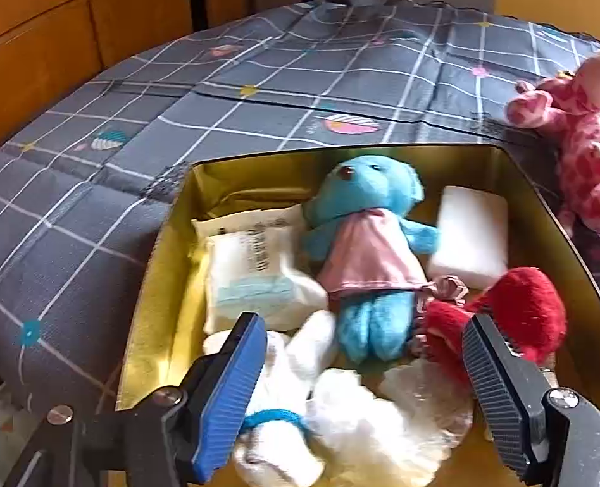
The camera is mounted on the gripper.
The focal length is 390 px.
How far off is the surface at column 222, row 93 from whoever took this picture? Answer: 523 mm
Can you tell how far the surface at column 206, row 203 is from the camera? Answer: 342 mm
Depth to the surface at column 173, row 304, please. Answer: 268 mm
